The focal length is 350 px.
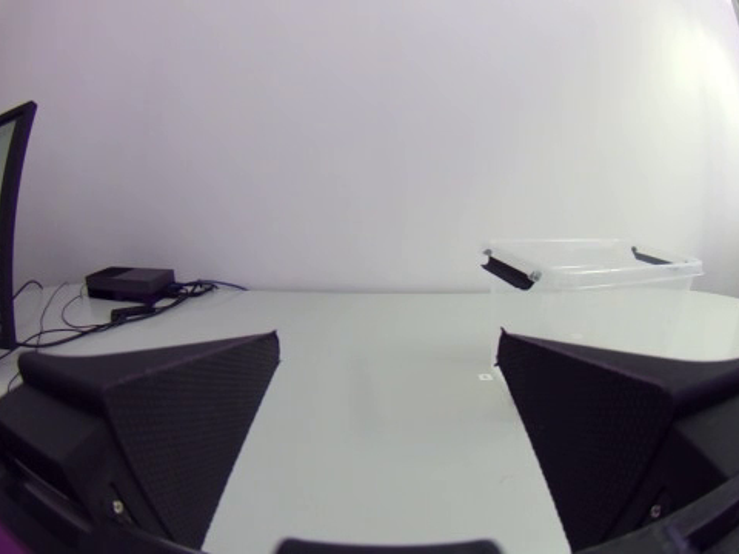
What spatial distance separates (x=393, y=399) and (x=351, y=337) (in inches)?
7.49

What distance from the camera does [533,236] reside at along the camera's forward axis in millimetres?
764

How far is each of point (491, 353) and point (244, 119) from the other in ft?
2.31

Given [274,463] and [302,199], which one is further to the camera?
[302,199]

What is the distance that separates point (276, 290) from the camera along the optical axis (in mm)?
823

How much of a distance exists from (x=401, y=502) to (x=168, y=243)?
82.0cm

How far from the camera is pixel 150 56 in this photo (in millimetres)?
652

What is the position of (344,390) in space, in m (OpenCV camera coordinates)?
(-0.033, 0.145, 0.430)

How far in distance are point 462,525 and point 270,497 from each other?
16.2 cm

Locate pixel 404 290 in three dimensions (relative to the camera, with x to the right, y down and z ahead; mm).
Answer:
(80, 31, 811)

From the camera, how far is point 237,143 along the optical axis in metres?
0.72

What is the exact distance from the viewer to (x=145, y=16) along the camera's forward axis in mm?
613

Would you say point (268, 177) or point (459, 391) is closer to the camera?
point (459, 391)

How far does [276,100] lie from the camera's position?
0.69m

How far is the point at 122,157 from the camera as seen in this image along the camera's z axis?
735 mm

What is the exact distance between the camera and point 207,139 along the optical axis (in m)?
0.72

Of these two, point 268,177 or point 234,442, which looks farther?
point 268,177
